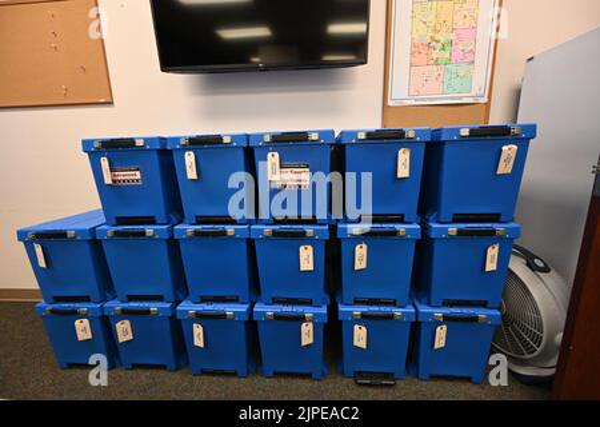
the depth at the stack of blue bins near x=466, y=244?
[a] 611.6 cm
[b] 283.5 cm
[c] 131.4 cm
c
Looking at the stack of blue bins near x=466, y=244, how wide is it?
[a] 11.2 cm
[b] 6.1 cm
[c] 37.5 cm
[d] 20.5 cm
c
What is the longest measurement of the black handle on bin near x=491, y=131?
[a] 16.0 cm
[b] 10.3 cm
a
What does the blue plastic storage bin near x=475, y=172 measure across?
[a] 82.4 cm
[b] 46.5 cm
b
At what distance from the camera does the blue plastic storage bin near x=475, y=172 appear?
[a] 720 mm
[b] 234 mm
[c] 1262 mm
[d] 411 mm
c
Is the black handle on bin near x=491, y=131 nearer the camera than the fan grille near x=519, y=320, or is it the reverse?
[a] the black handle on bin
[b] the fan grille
a
